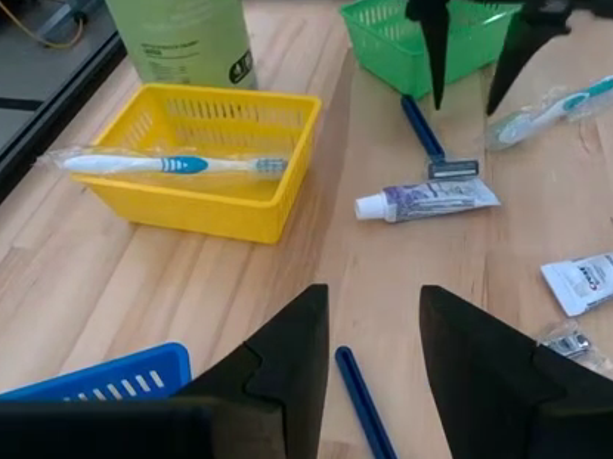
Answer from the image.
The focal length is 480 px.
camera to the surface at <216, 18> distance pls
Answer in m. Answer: Roughly 0.391 metres from the viewpoint.
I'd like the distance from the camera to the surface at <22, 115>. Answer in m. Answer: I'd say 2.039 metres.
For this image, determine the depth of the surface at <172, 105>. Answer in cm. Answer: 40.1 centimetres.
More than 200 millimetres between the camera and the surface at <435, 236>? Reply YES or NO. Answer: YES
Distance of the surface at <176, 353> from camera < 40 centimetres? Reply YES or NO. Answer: YES
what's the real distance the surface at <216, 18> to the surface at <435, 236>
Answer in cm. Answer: roughly 24.8 centimetres
